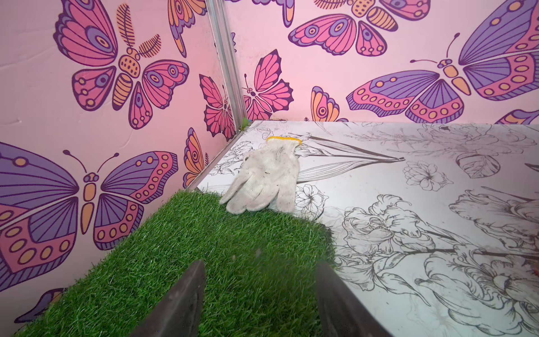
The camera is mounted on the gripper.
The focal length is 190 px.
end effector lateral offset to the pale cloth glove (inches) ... 0.4 right
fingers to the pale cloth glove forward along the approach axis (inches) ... 9.0
